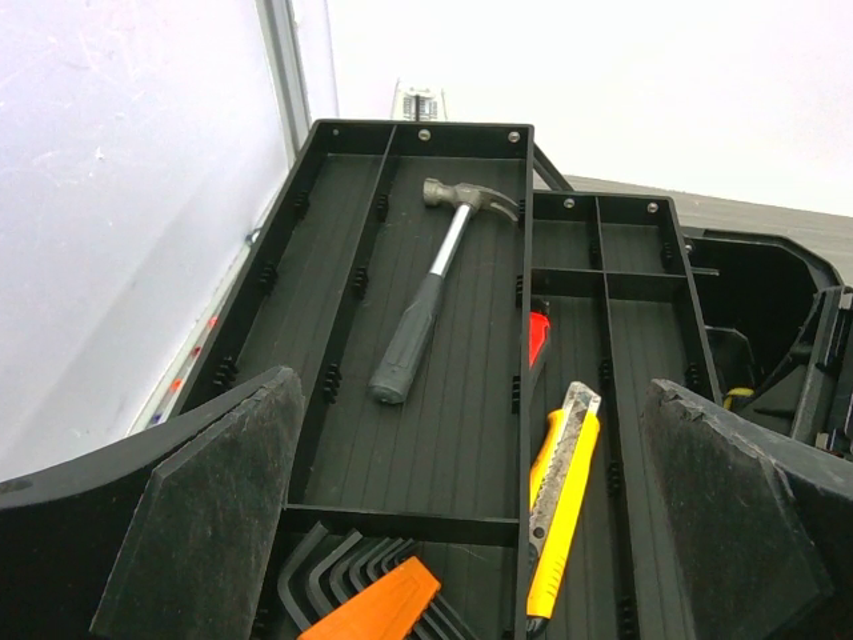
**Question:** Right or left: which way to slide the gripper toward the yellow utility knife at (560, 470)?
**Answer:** right

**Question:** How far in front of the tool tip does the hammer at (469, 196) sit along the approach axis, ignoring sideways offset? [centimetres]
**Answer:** 20.9

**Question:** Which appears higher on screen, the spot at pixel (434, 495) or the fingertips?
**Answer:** the fingertips

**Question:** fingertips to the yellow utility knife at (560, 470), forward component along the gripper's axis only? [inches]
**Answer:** 1.9

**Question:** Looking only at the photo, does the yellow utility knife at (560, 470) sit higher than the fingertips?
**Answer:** no

